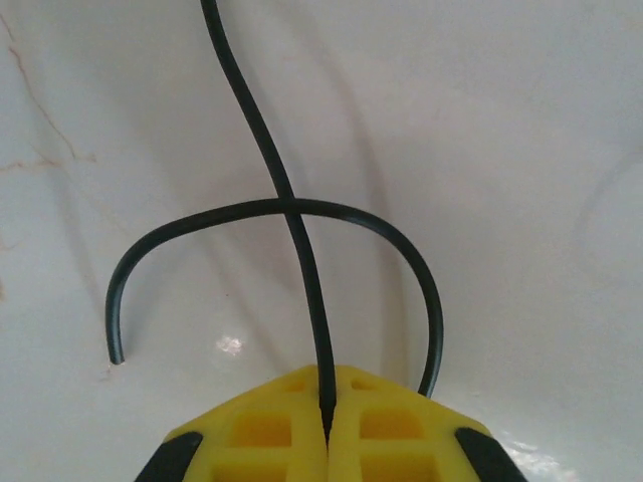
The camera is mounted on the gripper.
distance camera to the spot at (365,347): 9.8 cm
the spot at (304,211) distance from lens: 8.4 cm
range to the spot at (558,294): 9.1 cm
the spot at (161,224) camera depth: 10.1 cm
